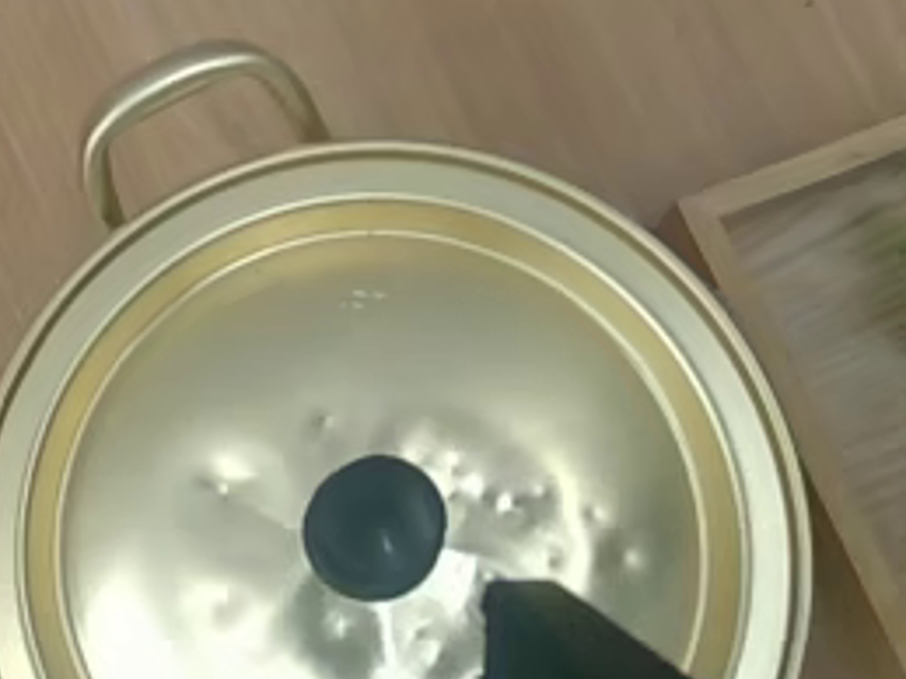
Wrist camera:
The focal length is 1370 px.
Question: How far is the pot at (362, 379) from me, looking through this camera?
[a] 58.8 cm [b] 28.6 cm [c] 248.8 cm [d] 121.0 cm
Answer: [b] 28.6 cm

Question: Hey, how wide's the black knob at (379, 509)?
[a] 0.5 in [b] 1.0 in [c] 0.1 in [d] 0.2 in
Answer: [b] 1.0 in

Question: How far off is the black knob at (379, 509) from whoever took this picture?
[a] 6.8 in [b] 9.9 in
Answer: [b] 9.9 in

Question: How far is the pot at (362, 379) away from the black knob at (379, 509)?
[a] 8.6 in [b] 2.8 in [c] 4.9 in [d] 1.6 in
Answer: [d] 1.6 in

